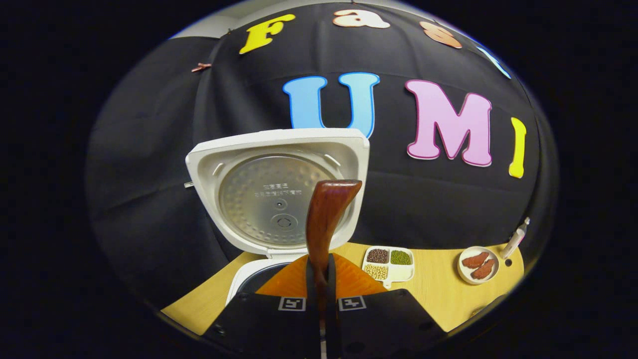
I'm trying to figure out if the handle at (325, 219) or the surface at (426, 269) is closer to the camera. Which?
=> handle at (325, 219)
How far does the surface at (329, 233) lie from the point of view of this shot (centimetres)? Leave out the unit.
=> 10.0
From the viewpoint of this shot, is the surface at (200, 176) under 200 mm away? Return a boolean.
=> true
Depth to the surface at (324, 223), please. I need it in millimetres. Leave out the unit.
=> 95
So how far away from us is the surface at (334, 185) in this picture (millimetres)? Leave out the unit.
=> 90
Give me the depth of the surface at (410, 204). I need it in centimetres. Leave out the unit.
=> 49.3
